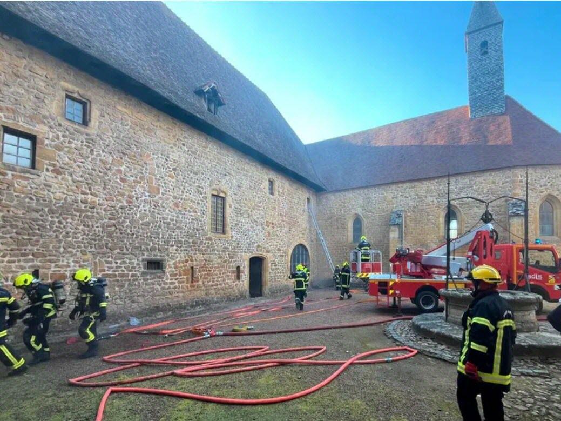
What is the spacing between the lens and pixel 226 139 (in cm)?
1316

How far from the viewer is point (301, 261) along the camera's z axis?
768 inches

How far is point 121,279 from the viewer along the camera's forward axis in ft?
29.2

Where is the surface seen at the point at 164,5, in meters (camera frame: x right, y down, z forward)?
(-5.42, -9.57, 15.14)

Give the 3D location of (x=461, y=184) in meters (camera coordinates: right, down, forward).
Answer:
(9.69, -1.42, 17.39)

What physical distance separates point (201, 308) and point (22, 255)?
5747 millimetres

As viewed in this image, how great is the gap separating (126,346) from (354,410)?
4.80 m

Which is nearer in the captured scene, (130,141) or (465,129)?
(130,141)

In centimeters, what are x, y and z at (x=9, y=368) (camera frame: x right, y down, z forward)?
(-412, 240, 494)

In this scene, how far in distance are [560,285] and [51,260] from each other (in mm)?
12921

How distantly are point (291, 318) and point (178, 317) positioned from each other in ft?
11.6

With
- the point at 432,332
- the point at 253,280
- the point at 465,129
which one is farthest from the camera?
the point at 465,129

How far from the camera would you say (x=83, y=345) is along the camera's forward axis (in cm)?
670

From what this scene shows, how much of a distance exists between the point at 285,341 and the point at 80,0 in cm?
1141

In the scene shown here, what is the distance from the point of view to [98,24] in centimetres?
976

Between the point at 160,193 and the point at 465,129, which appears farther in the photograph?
the point at 465,129

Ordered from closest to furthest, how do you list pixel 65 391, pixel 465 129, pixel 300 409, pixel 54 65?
1. pixel 300 409
2. pixel 65 391
3. pixel 54 65
4. pixel 465 129

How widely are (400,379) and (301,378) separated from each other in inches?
53.3

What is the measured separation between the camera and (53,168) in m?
7.60

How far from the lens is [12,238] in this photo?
6.78m

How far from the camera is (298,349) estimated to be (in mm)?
5664

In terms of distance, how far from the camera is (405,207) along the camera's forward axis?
61.8 feet
